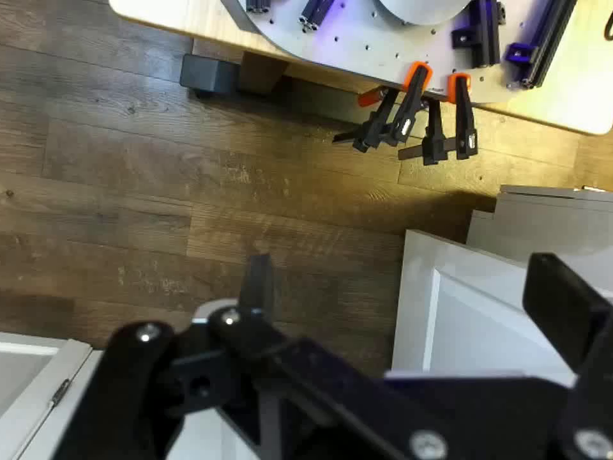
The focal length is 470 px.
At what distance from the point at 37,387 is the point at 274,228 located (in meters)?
0.676

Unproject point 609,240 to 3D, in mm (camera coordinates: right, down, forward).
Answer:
(611, 21, 933)

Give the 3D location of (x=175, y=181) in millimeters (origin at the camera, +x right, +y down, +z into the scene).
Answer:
(-352, -131, 1265)

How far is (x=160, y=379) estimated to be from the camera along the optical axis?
0.325 ft

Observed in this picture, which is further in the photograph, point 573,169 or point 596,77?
point 573,169

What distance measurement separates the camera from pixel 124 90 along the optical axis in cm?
121.5

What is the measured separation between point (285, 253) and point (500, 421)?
126.6cm

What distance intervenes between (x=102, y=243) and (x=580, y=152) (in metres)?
1.480

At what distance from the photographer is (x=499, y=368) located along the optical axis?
906mm

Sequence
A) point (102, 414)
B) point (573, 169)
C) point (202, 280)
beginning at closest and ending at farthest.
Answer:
point (102, 414)
point (202, 280)
point (573, 169)

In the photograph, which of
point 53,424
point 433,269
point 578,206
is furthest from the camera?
point 433,269

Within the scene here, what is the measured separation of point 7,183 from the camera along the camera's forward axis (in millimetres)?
1196

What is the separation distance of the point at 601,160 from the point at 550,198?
1.872 feet

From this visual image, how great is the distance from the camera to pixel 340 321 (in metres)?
1.408

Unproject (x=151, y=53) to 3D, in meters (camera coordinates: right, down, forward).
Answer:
(-0.400, -0.455, 1.216)

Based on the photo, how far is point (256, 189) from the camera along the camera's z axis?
1.307 m

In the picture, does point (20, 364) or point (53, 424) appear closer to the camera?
point (53, 424)

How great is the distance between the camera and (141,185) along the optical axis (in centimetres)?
125.1

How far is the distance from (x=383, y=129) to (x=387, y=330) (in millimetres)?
953

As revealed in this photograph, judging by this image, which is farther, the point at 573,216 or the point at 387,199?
the point at 387,199

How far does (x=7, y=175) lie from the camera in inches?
46.96

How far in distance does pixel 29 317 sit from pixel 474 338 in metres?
1.117

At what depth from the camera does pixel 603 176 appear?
153.0 cm
